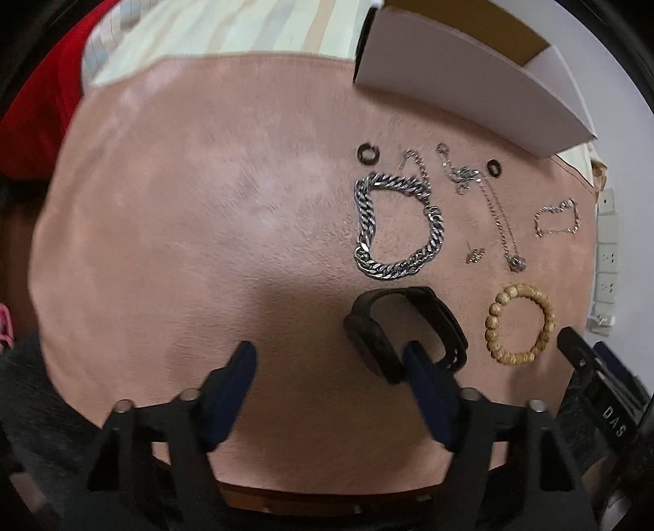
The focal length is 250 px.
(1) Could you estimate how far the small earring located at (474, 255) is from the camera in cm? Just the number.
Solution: 12.3
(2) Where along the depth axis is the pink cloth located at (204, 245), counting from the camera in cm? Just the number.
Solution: 11.2
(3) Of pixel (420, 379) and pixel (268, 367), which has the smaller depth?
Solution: pixel (420, 379)
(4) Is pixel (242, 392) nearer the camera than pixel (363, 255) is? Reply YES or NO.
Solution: YES
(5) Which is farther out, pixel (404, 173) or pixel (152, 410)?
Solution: pixel (404, 173)
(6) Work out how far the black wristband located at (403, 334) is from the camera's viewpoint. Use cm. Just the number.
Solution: 12.1
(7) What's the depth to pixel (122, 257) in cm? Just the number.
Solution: 10.7
